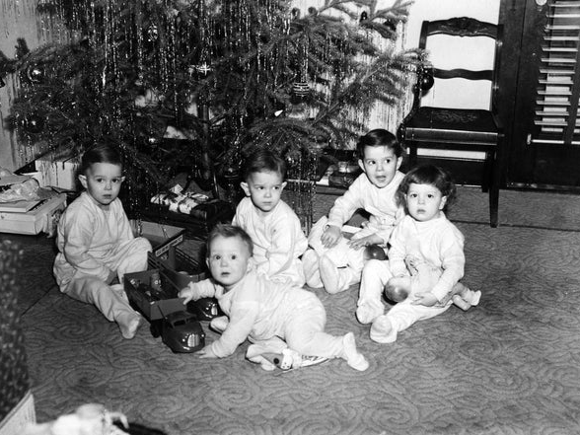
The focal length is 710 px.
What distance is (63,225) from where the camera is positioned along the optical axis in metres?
3.09

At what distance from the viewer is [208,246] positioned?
262cm

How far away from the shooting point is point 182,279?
289cm

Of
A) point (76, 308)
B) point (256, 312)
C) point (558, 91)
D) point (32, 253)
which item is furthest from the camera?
point (558, 91)

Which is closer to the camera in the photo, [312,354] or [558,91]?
[312,354]

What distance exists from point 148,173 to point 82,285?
0.91 m

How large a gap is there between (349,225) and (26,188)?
1.77 m

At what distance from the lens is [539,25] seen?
4121 millimetres

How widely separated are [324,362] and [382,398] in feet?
0.93

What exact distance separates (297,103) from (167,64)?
70cm

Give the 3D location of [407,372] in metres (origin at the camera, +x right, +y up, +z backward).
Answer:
(0.42, -0.56, -2.55)

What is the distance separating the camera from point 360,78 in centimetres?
386

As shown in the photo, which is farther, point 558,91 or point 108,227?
point 558,91

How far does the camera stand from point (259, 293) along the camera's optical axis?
8.57 ft

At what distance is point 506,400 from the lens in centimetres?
238

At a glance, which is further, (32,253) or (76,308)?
(32,253)

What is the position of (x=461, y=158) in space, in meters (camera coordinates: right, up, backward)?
(1.10, 0.38, -4.58)

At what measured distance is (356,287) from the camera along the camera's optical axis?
128 inches

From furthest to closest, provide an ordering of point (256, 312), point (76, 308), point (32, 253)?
1. point (32, 253)
2. point (76, 308)
3. point (256, 312)

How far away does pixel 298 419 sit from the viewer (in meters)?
2.27

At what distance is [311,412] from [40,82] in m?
2.31

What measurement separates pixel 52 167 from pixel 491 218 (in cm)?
262

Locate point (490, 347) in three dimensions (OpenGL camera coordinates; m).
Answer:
(0.77, -0.50, -2.71)
